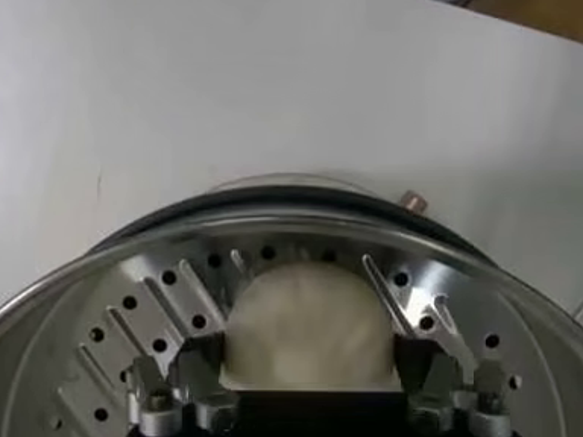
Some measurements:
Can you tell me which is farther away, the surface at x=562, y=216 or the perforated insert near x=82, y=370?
The surface at x=562, y=216
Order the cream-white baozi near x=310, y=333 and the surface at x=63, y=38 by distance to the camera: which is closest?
The cream-white baozi near x=310, y=333
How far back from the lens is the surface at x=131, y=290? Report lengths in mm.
About 232 mm
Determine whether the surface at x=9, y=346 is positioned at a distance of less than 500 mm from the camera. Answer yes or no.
Yes
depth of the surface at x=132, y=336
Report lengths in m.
About 0.237 m
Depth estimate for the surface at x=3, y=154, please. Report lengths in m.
About 0.364 m
